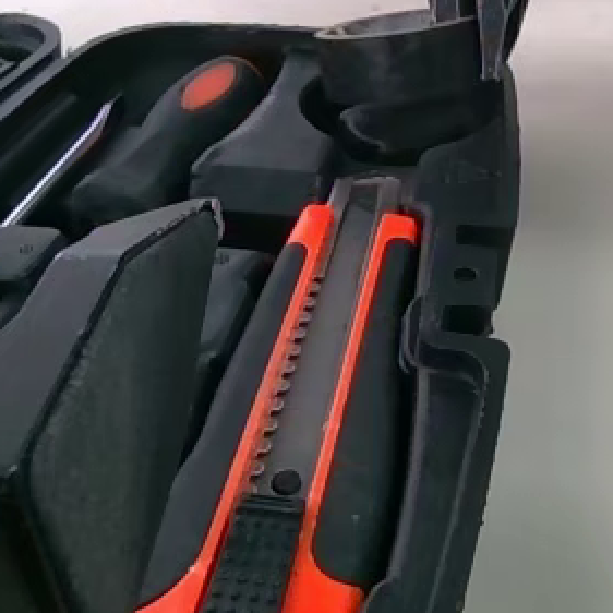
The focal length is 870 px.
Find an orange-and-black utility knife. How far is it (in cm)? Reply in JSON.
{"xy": [275, 537], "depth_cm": 13.2}
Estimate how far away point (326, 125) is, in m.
0.254
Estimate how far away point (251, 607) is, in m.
0.122
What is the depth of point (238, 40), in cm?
28.1
